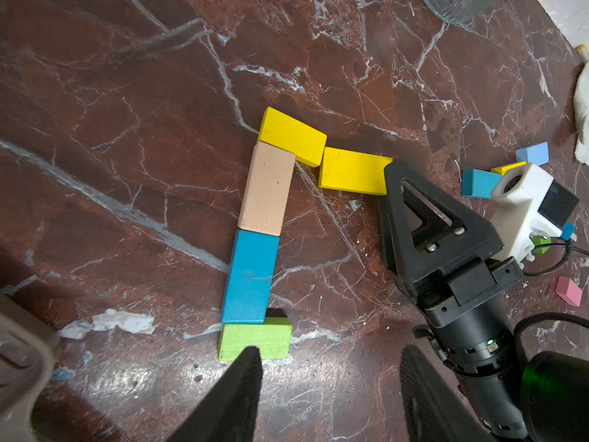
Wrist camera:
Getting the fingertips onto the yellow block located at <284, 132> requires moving 1.4 in to the left, 2.2 in up and 5.2 in forward.
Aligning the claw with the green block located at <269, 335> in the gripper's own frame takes 1.8 in to the left and 2.7 in down.
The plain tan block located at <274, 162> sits 5.2 in from the gripper's fingertips.
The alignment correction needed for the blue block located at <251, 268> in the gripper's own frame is 2.2 in to the left and 0.9 in down.
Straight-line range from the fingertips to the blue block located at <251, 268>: 4.0 in.
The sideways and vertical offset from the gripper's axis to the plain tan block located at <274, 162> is 1.6 in to the left and 1.5 in up.
